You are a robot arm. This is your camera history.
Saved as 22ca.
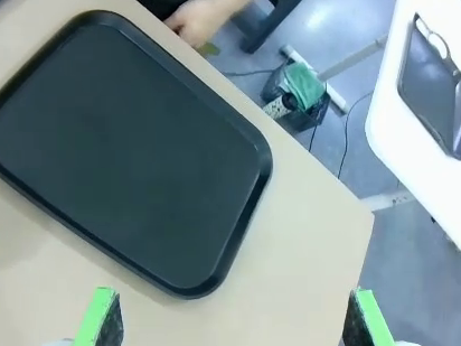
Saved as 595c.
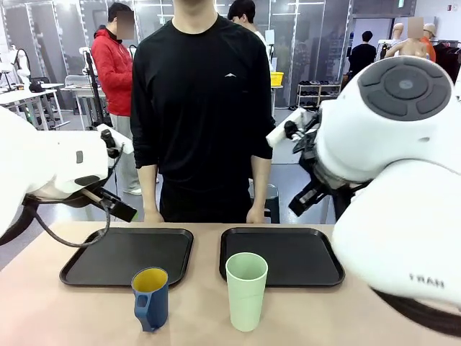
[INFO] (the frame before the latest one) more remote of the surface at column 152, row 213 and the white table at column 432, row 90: the white table at column 432, row 90
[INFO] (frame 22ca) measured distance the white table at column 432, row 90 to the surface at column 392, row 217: 4.0 ft
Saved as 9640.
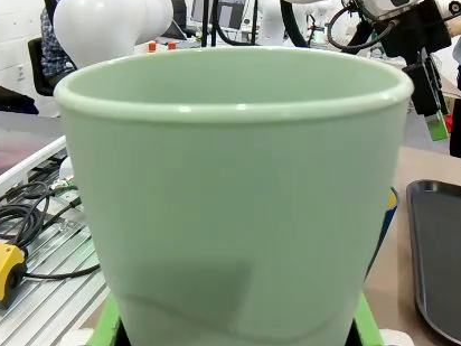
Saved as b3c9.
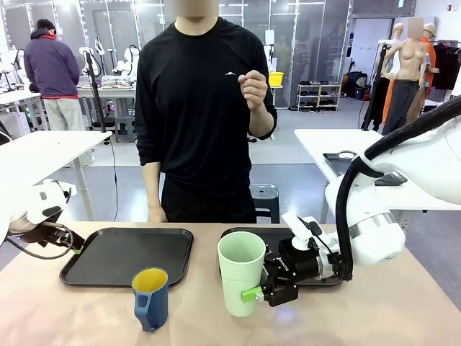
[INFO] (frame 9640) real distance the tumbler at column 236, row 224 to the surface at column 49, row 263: 2.0 ft
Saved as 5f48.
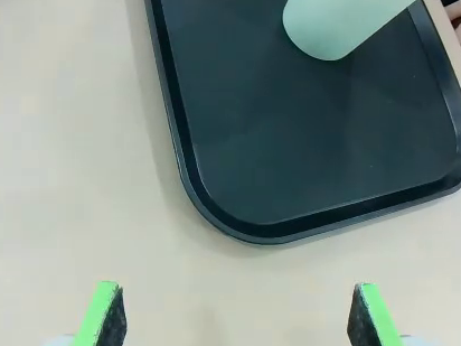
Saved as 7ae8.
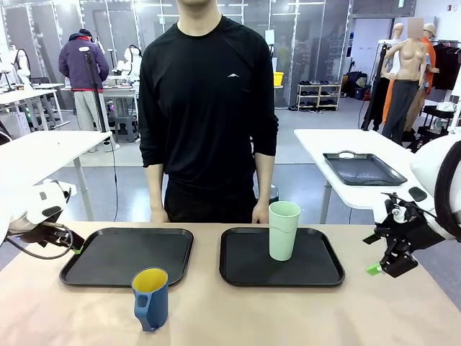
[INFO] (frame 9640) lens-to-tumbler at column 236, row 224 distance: 0.2 ft
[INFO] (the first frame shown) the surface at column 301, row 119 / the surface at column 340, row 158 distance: 1.0 ft
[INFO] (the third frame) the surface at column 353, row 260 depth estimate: 0.3 ft
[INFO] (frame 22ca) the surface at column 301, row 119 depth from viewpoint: 6.0 ft
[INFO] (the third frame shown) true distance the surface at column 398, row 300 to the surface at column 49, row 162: 2.4 ft
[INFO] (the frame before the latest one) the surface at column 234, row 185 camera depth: 0.9 ft
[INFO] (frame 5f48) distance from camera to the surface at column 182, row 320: 0.8 ft
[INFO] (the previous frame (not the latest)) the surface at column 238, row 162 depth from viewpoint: 0.9 ft
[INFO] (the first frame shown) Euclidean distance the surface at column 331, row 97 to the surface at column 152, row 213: 5.6 ft
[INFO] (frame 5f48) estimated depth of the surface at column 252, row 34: 1.0 ft
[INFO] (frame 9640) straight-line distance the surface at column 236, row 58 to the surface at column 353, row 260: 0.2 ft
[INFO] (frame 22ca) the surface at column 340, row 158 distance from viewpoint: 6.5 ft
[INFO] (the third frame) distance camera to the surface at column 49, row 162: 2.7 ft
